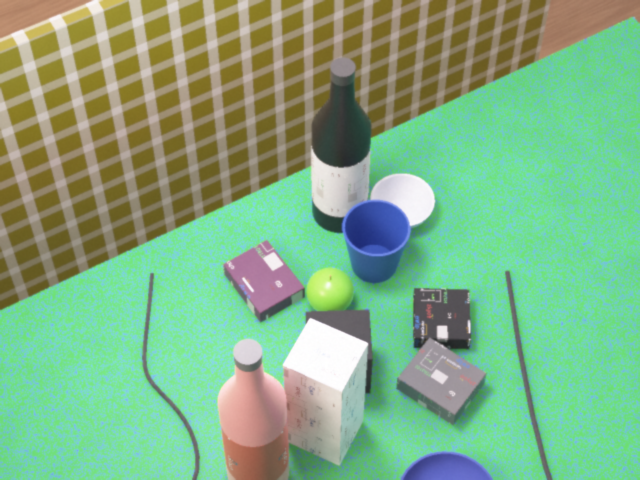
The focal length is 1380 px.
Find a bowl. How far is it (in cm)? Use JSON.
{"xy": [406, 196], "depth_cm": 189.7}
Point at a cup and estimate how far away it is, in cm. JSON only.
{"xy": [375, 236], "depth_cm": 184.3}
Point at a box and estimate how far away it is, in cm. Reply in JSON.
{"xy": [325, 390], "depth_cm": 153.4}
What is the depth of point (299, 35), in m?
2.026
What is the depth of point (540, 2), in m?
2.300
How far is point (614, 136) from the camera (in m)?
1.963
